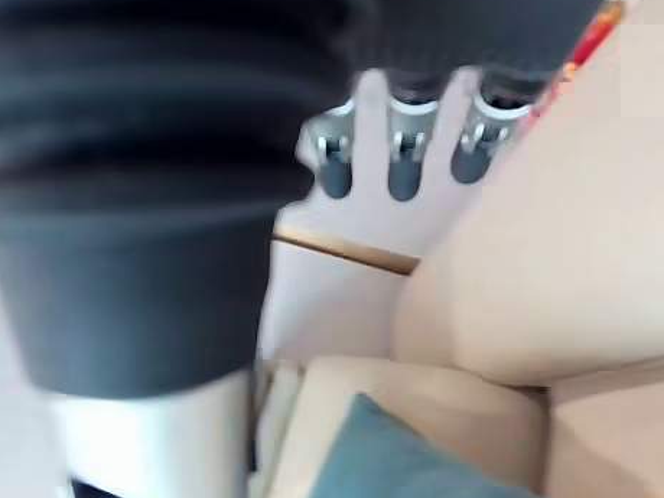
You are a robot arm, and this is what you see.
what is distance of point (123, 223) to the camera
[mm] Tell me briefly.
Somewhere near 66 millimetres.
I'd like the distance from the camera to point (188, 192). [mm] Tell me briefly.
I'd estimate 66 millimetres.
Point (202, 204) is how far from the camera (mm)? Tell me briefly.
Somewhere near 67 millimetres.
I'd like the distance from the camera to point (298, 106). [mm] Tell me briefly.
Somewhere near 68 millimetres.
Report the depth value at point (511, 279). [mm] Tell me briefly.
Somewhere near 427 millimetres.
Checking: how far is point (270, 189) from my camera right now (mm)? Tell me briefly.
Around 71 millimetres.
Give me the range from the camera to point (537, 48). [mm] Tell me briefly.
It's roughly 74 millimetres from the lens.
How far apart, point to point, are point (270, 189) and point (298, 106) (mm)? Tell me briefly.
approx 13 millimetres
